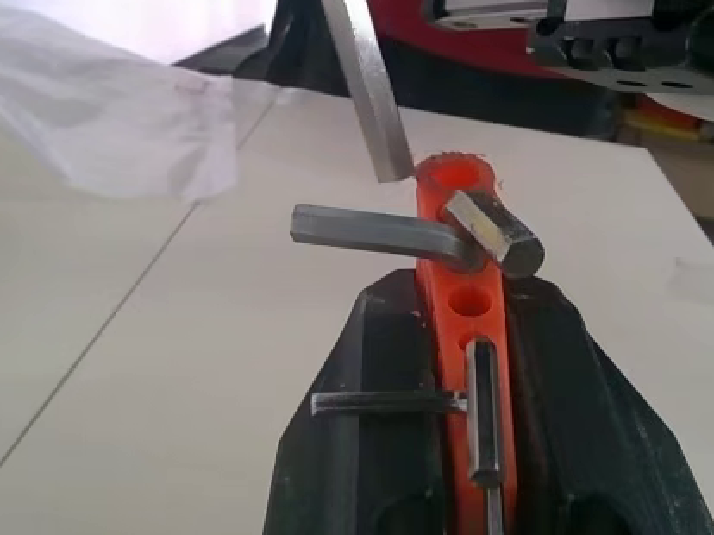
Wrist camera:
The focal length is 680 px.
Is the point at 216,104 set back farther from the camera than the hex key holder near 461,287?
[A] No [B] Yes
B
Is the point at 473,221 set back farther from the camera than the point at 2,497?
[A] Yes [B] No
B
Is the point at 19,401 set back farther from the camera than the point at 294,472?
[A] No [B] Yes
B
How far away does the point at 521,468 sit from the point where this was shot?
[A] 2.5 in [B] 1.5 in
A
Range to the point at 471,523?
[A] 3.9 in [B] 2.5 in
B
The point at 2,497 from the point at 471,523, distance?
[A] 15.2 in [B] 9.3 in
B
